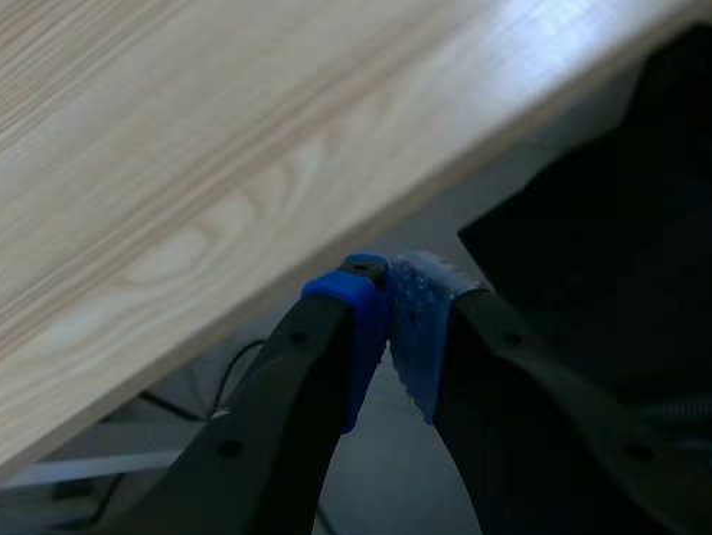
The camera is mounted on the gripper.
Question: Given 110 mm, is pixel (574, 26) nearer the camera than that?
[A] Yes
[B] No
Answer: [B] No

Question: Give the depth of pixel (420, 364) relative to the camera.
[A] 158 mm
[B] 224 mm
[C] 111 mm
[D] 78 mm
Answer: [C] 111 mm

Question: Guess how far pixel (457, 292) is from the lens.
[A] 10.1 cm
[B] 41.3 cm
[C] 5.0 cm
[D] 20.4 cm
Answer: [A] 10.1 cm

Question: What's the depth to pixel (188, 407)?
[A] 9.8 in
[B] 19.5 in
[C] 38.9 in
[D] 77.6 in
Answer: [C] 38.9 in

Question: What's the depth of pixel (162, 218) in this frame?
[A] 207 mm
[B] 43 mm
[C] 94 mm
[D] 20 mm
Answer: [A] 207 mm

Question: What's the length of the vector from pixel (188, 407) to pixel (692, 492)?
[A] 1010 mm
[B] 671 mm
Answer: [A] 1010 mm

